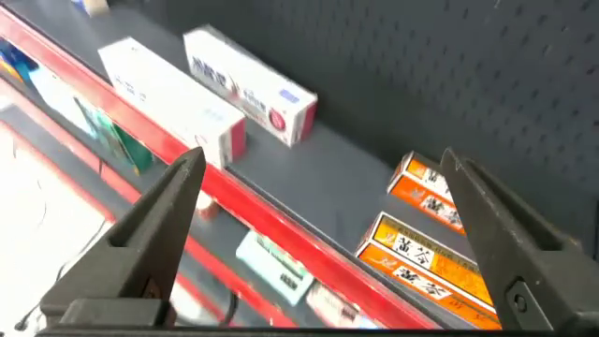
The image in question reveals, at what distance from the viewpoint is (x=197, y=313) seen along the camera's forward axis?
1.076 meters

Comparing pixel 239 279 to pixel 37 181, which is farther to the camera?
pixel 37 181

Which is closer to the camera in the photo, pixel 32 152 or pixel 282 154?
pixel 282 154

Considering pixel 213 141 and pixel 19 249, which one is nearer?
pixel 213 141

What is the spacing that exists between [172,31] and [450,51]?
1.431 feet

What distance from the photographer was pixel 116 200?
1.122 m

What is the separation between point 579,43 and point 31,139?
1616 mm

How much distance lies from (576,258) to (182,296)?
1.209 meters

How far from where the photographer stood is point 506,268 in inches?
3.38

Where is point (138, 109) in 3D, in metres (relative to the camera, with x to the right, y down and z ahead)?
(-0.206, -0.077, 0.408)

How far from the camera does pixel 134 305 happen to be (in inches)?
2.53

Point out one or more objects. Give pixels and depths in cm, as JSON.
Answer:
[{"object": "orange toothpaste boxes", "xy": [424, 255], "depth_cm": 27.0}, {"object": "white toothpaste boxes", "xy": [202, 89], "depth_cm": 34.5}]

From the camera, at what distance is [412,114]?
0.464 metres

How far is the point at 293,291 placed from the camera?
2.168 ft

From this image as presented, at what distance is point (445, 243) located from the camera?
1.071ft

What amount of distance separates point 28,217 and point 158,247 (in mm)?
1480

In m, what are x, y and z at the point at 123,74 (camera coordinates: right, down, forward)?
(-0.205, -0.112, 0.368)

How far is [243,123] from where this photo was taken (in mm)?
330
